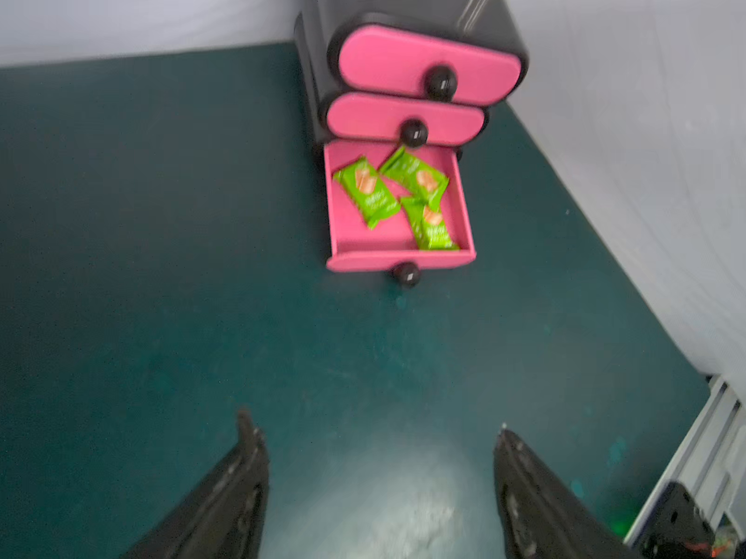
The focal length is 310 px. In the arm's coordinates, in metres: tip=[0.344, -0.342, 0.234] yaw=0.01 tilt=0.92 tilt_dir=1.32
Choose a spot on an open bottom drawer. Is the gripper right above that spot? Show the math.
Open bottom drawer: pixel (360, 259)
Where the gripper would land: (305, 426)
Offset right in the image ≈ 0.041 m
Offset up in the image ≈ 0.151 m
Image right, in the arm's axes = (cos(yaw), sin(yaw)) = (cos(0.01), sin(0.01)) = (1.000, 0.010)
Image up, in the arm's axes = (-sin(yaw), cos(yaw)) = (-0.010, 1.000)
Move = offset right × image right + offset up × image up = 0.041 × (1.000, 0.010) + 0.151 × (-0.010, 1.000) = (0.039, 0.151) m
New position = tip + move = (0.344, -0.342) + (0.039, 0.151) = (0.383, -0.191) m
Distance to move = √(0.039² + 0.151²) = 0.156 m
Lined up (within 0.02 m)? 0.156 ≥ 0.02, so no
